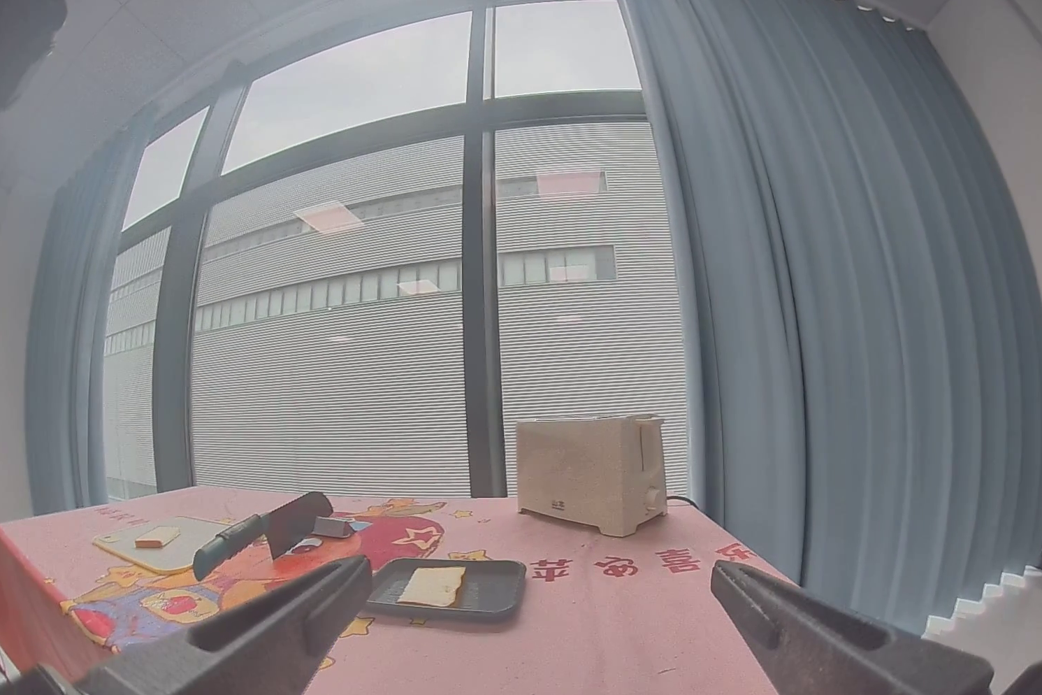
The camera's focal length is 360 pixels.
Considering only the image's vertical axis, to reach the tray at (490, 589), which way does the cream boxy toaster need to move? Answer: down
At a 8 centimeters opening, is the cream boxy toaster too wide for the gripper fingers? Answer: yes
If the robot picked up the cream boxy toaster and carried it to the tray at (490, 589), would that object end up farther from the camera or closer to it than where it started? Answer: closer
